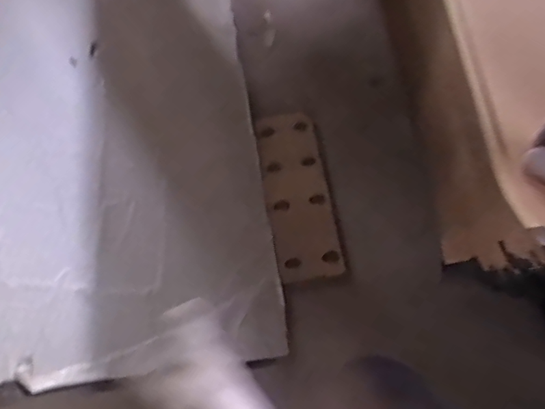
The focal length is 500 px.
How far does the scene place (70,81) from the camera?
33.58 inches

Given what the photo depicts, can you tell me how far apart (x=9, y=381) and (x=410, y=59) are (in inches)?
33.32

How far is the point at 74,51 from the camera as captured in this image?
0.875 meters

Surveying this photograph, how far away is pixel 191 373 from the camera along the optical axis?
45.3 cm

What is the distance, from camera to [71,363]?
0.696 m

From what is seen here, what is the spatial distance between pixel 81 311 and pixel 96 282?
5.0 centimetres

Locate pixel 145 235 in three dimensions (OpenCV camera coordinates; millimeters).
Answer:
(-213, 52, 837)

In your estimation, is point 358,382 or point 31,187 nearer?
point 358,382

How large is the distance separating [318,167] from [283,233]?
161 millimetres

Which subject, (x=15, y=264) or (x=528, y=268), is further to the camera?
(x=15, y=264)

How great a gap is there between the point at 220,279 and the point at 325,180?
0.308 m

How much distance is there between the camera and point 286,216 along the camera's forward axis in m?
1.013

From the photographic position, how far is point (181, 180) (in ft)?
3.035

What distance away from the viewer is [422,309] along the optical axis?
2.286ft

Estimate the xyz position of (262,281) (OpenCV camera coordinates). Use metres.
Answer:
(-0.019, 0.145, 0.937)

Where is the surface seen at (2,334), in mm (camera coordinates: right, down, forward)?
(-357, 172, 658)

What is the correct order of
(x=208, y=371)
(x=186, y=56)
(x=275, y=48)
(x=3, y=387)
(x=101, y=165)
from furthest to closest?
(x=275, y=48) > (x=186, y=56) > (x=101, y=165) > (x=3, y=387) > (x=208, y=371)

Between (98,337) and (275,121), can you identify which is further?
(275,121)

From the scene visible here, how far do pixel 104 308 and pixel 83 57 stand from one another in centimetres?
44.6

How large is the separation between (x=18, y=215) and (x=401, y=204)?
24.73 inches

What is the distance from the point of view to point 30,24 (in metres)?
0.830

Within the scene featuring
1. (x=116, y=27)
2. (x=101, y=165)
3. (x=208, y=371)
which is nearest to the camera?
(x=208, y=371)

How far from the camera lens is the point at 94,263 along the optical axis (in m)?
0.772
